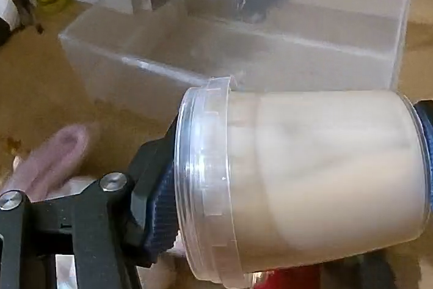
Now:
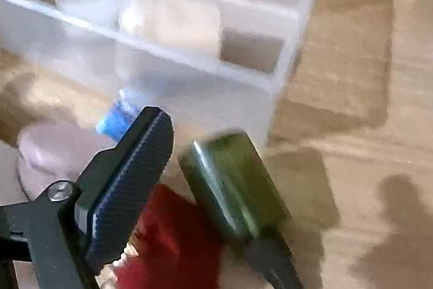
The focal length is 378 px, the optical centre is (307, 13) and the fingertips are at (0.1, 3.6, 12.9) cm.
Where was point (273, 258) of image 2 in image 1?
[380, 281]
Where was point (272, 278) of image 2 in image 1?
out of view
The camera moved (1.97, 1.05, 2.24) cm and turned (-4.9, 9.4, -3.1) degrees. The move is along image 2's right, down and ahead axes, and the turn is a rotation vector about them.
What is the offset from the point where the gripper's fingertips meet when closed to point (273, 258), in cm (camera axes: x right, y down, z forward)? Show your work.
Match in image 1: (380, 281)
Lens distortion: too large to triangulate
Depth ≈ 15.7 cm
Right of the camera ≈ -1.6 cm
Down from the camera ≈ 12.1 cm
From the fingertips = (right, down, depth) - fingertips = (-1.6, 12.1, 15.7) - (0.1, 3.6, 12.9) = (-1.7, 8.5, 2.8) cm
Between the fingers? no
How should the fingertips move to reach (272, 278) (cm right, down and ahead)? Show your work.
Match in image 1: out of view, so can't triangulate
Depth ≈ 15.3 cm
Right of the camera ≈ -1.7 cm
Down from the camera ≈ 13.1 cm
From the fingertips = (right, down, depth) - fingertips = (-1.7, 13.1, 15.3) - (0.1, 3.6, 12.9) = (-1.8, 9.5, 2.4) cm
Between the fingers? no
